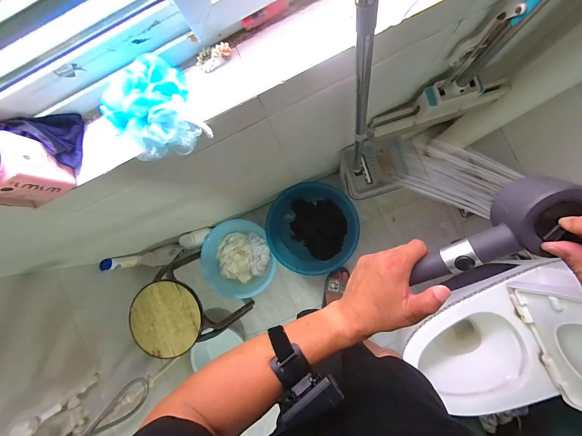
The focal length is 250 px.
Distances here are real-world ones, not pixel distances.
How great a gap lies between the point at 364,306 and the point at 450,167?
119.5 centimetres

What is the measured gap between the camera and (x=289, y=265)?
118.2 centimetres

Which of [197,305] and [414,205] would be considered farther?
[414,205]

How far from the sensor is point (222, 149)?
3.543ft

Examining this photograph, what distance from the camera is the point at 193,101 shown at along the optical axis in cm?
41.3

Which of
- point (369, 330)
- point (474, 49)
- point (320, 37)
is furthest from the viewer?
point (474, 49)

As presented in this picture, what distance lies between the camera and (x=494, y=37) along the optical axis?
488 mm

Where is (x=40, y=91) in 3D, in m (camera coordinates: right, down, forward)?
(-0.407, -0.206, 0.404)

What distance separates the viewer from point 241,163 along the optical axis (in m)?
1.164

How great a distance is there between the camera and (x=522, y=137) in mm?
927

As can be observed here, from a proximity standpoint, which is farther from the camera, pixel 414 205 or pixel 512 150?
pixel 414 205

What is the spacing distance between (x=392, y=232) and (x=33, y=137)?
1242mm

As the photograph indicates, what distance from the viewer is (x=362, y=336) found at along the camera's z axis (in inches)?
11.48

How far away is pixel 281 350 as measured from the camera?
282 millimetres

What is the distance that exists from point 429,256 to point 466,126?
42.40 inches

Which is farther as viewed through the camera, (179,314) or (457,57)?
(179,314)

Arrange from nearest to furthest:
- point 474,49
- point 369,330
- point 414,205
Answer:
point 369,330, point 474,49, point 414,205

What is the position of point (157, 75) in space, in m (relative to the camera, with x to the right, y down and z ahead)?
(-0.184, -0.196, 0.342)

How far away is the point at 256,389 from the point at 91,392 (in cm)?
89.5

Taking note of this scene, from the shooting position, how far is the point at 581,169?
2.594 ft

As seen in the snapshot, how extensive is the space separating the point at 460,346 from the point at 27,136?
1432 millimetres

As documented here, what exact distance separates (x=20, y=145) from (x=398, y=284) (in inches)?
21.87

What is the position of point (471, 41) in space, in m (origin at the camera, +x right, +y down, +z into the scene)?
(0.365, -0.357, 0.504)
